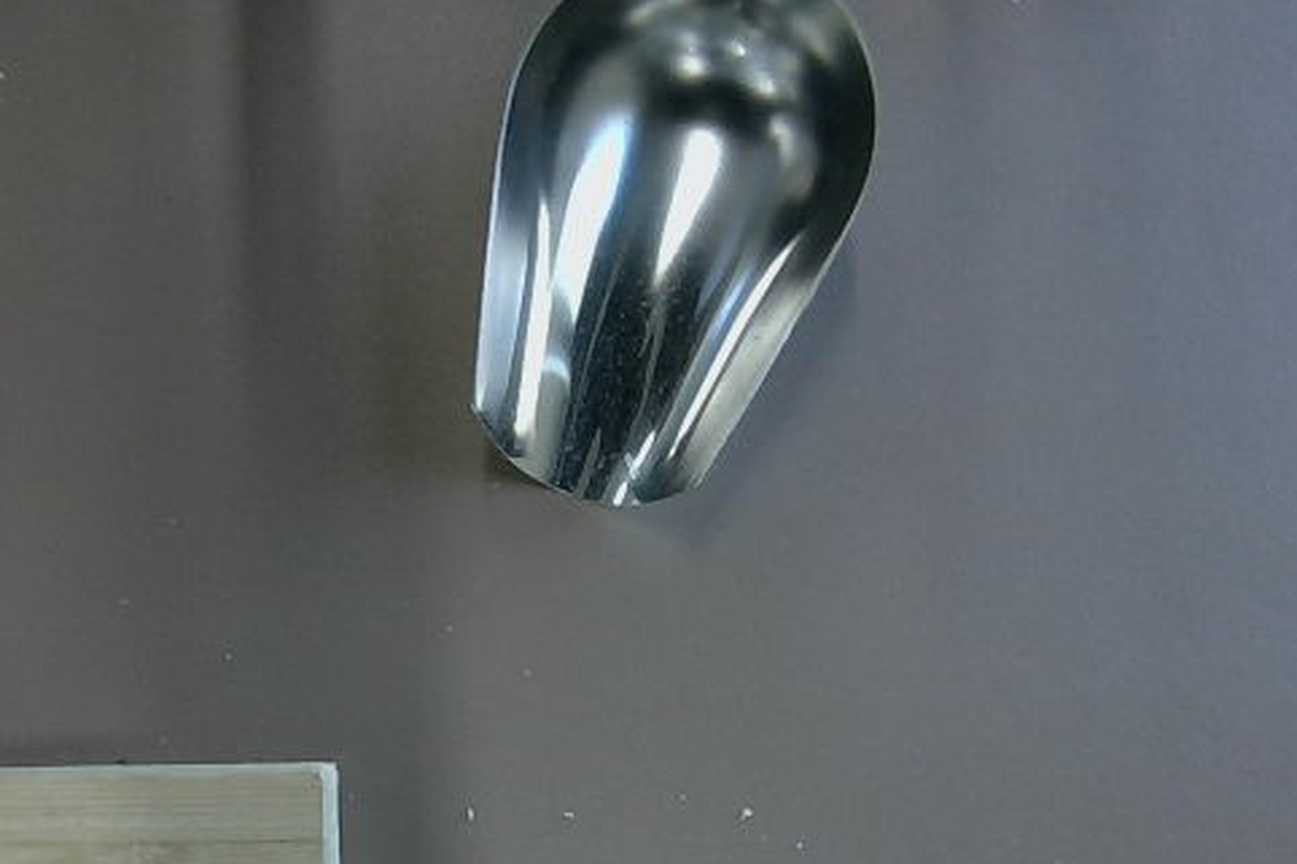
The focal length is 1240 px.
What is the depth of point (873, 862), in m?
0.359
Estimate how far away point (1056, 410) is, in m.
0.355
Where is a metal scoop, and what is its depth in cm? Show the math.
Position in the image: (671, 222)
Edges: (494, 191), (835, 255)
Size in the image = √((835 − 494)² + (255 − 191)²) = 347 px
Actual size ≈ 9.2 cm
Depth = focal length × actual size ÷ size in the image = 1240 × 9.2 ÷ 347 = 32.9 cm
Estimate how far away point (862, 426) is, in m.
0.360
